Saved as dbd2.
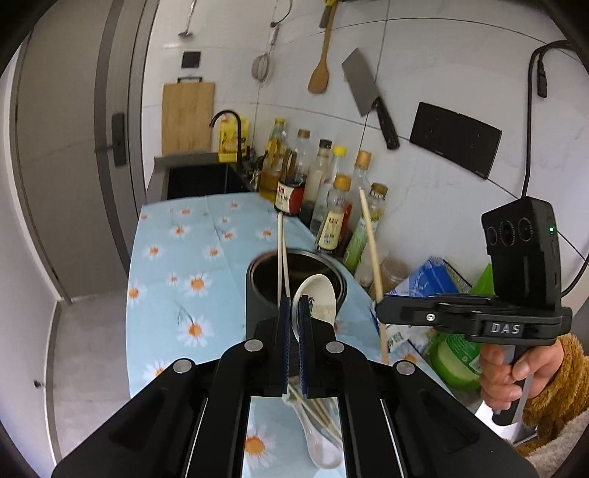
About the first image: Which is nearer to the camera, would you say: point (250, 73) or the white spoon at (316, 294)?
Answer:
white spoon at (316, 294)
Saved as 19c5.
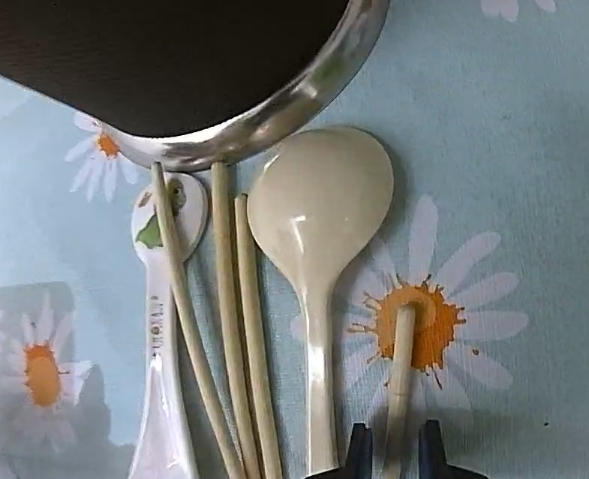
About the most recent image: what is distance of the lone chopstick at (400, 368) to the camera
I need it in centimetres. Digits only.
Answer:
12.0
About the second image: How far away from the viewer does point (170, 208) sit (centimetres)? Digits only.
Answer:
15.0
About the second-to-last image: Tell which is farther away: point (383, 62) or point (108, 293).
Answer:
point (108, 293)
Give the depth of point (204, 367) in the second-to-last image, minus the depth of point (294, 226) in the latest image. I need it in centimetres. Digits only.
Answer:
-5.7
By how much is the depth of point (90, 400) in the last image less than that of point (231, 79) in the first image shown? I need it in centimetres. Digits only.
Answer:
71.0
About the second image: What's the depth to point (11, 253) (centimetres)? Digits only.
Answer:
18.9
